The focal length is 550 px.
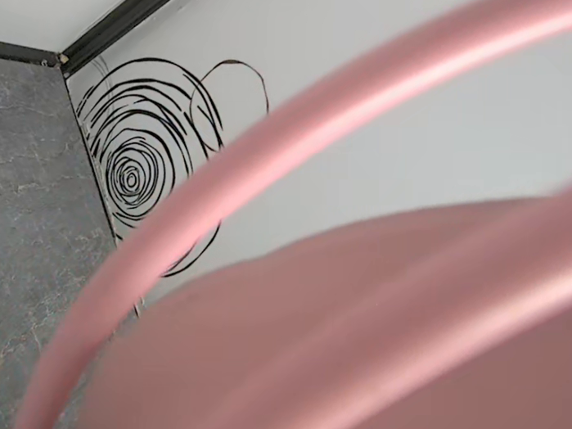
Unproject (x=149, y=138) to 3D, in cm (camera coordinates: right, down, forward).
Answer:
(-20.1, -10.5, 80.6)

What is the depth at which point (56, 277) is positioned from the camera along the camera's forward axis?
645mm

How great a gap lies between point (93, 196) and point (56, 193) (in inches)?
2.97

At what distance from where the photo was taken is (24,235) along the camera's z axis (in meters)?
0.619

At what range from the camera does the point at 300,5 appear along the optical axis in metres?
0.715

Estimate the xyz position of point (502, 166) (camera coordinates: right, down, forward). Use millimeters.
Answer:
(199, -48, 661)

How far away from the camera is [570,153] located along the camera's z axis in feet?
2.111

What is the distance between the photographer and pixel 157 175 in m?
0.807

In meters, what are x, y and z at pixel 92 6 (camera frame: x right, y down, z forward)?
(-0.271, -0.283, 0.743)

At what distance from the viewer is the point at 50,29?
74.2 centimetres

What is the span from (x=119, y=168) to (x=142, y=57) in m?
0.164

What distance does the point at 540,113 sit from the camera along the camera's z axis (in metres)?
0.647

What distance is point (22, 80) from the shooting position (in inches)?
27.33

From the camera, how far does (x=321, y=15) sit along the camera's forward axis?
707 mm
